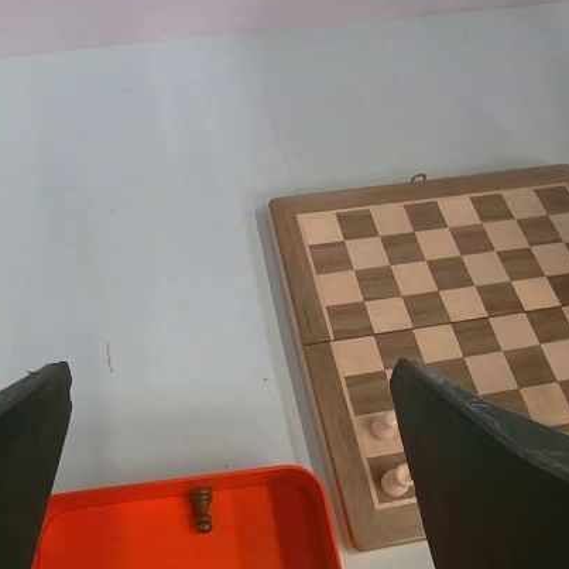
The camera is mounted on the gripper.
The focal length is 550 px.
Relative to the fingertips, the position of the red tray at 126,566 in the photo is lower.
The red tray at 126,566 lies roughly 10 inches from the fingertips.
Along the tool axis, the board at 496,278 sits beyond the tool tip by 8 inches.
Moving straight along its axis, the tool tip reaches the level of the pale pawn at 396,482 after 2 inches.
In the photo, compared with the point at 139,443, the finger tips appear higher.
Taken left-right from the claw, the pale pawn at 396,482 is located 4 inches to the right.
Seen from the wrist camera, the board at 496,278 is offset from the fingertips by 8 inches to the right.
